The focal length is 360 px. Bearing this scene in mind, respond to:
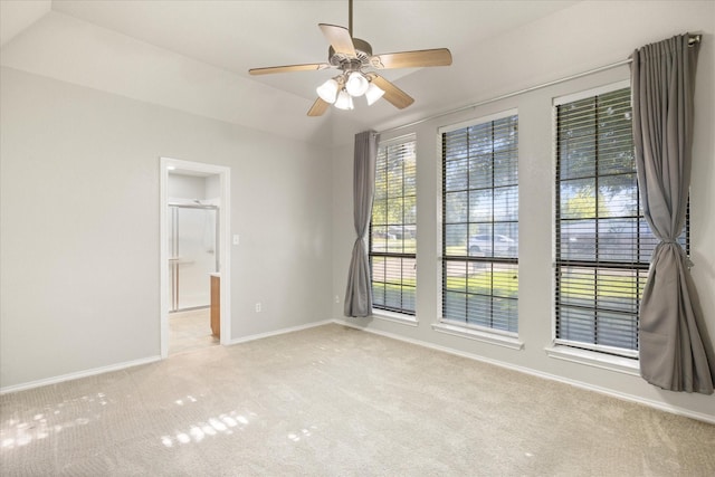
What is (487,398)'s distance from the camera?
2820 mm

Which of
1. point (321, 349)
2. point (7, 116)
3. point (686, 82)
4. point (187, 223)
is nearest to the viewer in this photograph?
point (686, 82)

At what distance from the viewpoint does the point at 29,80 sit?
9.87 ft

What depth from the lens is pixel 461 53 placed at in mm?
3340

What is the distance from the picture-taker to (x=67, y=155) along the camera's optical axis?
10.5ft

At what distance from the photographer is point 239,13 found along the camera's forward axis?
2801 millimetres

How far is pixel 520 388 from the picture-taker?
3000 mm

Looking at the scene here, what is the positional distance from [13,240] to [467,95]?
430cm

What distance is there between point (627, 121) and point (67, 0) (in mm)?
4380

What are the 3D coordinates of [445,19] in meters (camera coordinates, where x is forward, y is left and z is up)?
(2.88, -0.71, 1.77)

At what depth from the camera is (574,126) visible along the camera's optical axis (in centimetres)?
312

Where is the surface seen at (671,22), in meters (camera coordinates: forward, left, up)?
(2.48, -2.20, 1.51)

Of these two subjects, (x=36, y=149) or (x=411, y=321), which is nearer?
(x=36, y=149)

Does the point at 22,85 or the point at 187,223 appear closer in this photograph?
the point at 22,85

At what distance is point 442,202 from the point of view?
410 centimetres

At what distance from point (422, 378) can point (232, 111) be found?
11.7 feet

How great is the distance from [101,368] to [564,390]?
4161mm

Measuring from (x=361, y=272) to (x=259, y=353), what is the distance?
5.34 ft

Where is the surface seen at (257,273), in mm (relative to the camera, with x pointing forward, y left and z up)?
(4570, 1287, -446)

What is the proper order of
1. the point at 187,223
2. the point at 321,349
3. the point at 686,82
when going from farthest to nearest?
the point at 187,223 > the point at 321,349 > the point at 686,82

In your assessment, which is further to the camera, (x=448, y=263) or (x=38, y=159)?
(x=448, y=263)

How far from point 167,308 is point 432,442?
9.89ft

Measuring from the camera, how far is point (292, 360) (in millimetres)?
3717
